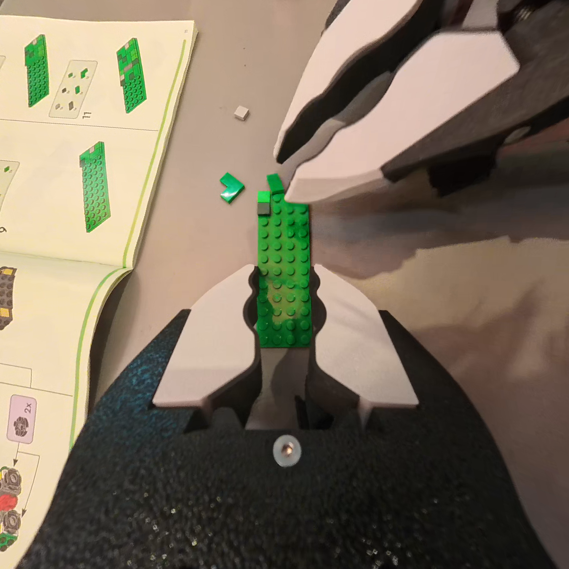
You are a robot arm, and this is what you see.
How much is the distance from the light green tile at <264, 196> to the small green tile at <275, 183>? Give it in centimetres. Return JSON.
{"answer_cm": 1.3}
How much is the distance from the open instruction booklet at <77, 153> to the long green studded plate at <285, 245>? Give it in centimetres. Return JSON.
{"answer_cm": 16.7}
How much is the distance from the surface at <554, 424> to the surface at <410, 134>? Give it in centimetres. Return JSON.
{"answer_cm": 16.3}
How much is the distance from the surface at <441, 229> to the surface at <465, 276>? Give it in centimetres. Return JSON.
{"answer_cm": 3.2}
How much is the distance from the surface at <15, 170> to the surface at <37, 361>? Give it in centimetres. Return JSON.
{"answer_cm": 14.2}
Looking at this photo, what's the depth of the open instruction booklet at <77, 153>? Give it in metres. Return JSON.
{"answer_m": 0.172}
